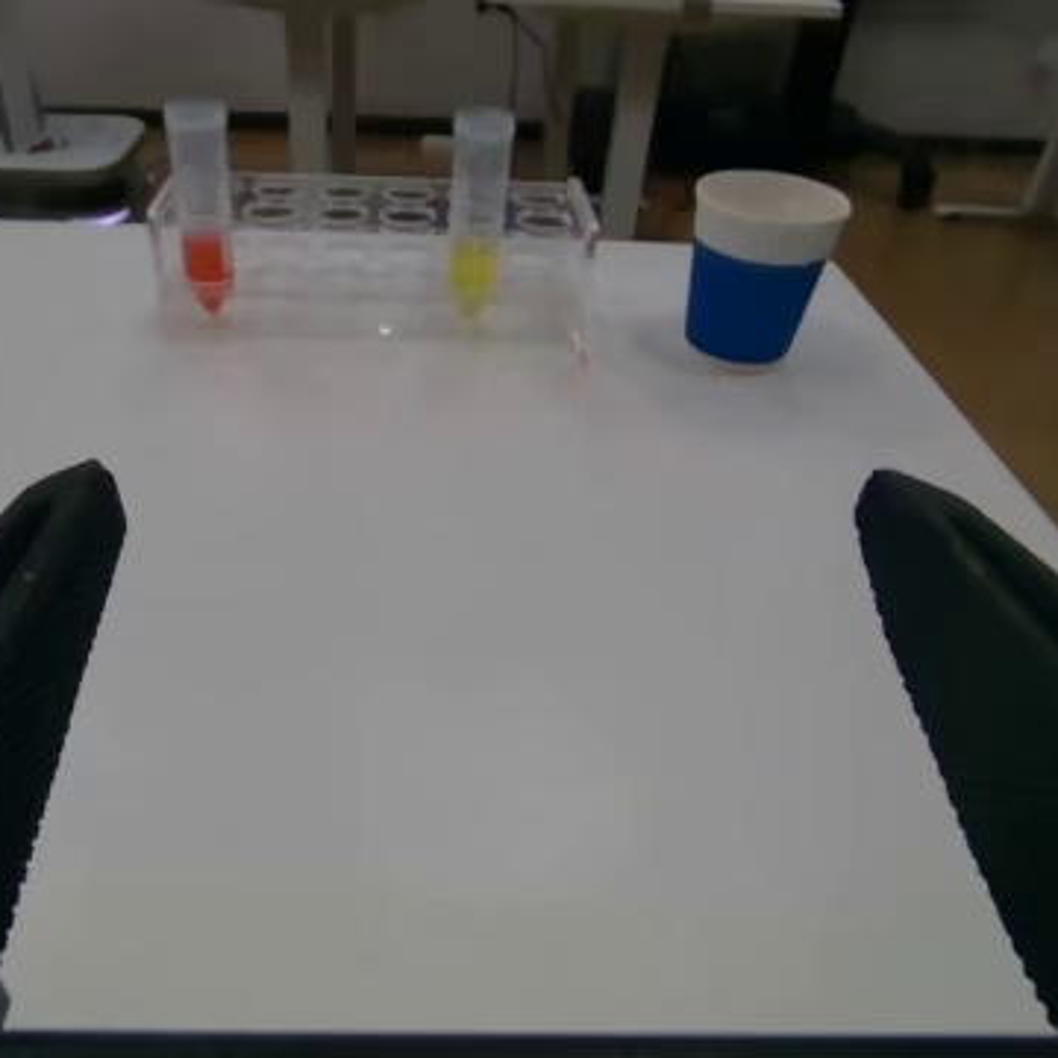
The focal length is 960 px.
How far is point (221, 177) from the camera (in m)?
0.497
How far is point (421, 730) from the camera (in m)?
0.332
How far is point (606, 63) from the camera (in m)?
2.927
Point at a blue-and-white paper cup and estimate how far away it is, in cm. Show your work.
Pixel: (768, 216)
Endpoints: (760, 367), (776, 173)
Apparent size = sqrt((776 - 760)**2 + (367 - 173)**2) = 195 px
True size ~ 10.6 cm
Distance = focal length * true size / apparent size = 960 * 10.6 / 195 = 52.2 cm
